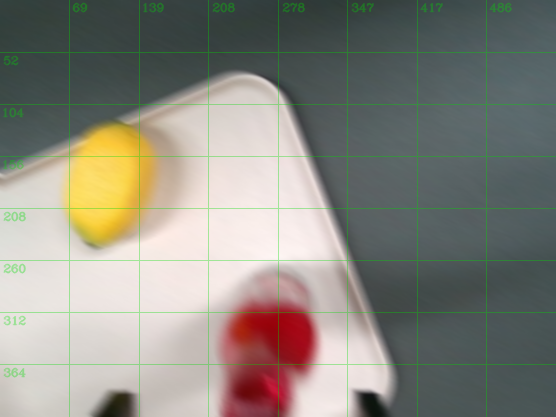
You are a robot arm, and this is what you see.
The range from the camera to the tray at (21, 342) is 36 cm.
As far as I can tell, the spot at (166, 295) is 36 cm from the camera.
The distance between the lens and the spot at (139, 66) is 35 cm.
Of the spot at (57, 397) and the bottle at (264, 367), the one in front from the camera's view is the bottle at (264, 367).
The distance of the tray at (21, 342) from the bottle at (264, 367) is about 23 cm.
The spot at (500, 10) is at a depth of 35 cm.
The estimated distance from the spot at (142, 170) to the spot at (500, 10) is 26 cm.
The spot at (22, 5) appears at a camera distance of 36 cm.
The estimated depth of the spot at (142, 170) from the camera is 32 cm.
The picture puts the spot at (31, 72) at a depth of 36 cm.
